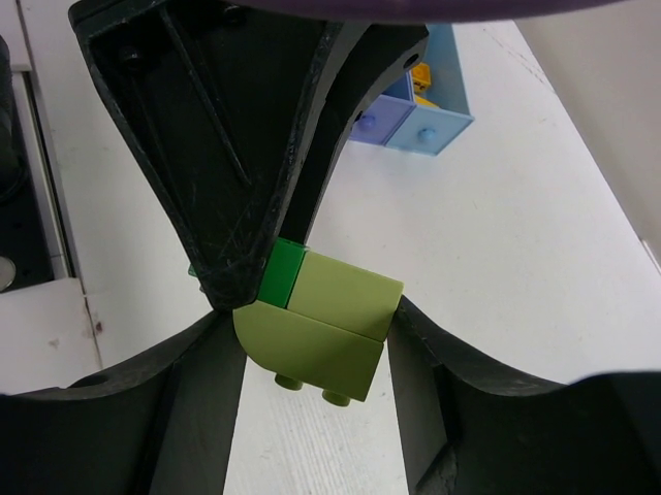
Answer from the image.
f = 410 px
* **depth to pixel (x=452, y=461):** 2.6 in
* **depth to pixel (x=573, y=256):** 20.9 in
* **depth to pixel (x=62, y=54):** 15.1 in
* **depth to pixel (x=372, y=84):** 6.0 in
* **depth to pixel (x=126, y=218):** 13.9 in
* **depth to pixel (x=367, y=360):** 5.0 in
